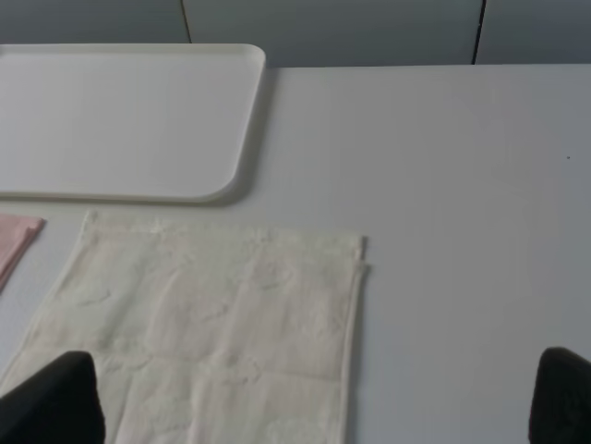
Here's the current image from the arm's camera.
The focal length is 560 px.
Question: Sideways adjustment for the white towel near (216, 328) (meters)? Just the number. Positive means right.
Answer: -0.055

Question: Please say if the pink towel near (19, 230) is on the left or right of the tool.
Answer: left

Question: Project the fingertip-to-pink towel near (19, 230) vector onto the approach axis: how long is it (meters)? Just the number.
Answer: 0.354

Question: From this vantage point, how far off is the white towel near (216, 328) (meters)? Just the number.
Answer: 0.418

